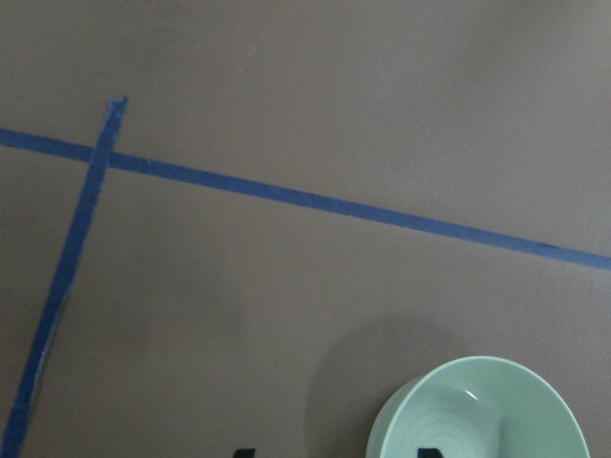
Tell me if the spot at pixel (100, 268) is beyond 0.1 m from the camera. yes
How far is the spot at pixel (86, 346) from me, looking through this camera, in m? 0.225 m
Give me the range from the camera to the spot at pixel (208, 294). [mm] 245 mm
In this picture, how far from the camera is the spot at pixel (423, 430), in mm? 251 mm
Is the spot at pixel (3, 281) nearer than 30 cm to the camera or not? yes
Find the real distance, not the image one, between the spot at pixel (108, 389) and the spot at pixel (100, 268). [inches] 2.4 in
